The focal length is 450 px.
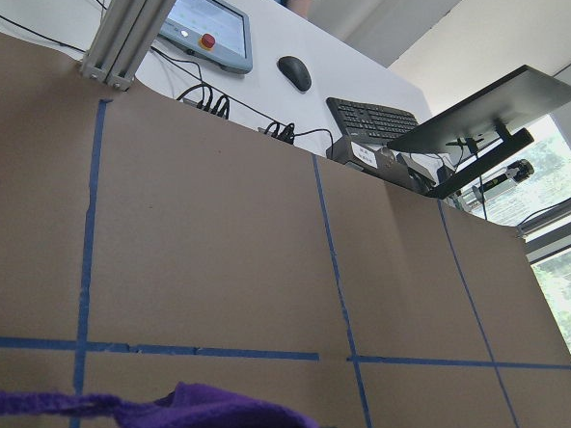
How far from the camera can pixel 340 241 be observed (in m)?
0.81

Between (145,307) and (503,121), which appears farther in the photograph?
(503,121)

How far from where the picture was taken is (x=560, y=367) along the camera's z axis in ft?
3.58

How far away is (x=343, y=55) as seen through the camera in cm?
146.0

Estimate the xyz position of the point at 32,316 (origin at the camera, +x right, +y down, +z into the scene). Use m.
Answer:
(-0.252, 0.102, 0.445)

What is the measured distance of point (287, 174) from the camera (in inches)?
31.74

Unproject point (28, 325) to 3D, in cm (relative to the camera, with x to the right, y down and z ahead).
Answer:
(-25.2, 10.9, 43.8)

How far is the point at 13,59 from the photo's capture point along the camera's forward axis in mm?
574

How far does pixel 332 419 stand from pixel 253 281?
0.700 ft

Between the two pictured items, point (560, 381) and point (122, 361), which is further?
point (560, 381)

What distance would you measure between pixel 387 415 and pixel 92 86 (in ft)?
2.11

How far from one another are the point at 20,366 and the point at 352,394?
1.411ft

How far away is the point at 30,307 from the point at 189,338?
6.90 inches

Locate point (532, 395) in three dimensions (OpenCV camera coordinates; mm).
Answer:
(522, 384, 946)

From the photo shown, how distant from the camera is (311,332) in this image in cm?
65.8

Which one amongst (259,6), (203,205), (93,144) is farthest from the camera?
(259,6)

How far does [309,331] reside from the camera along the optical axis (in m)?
0.66

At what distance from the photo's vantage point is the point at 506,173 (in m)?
1.31

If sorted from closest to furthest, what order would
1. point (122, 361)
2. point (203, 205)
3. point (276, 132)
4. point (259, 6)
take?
point (122, 361), point (203, 205), point (276, 132), point (259, 6)

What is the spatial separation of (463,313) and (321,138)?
20.40 inches

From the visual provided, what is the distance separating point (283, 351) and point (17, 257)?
0.34 meters

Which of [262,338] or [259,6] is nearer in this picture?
[262,338]

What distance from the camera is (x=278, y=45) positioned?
122.2cm
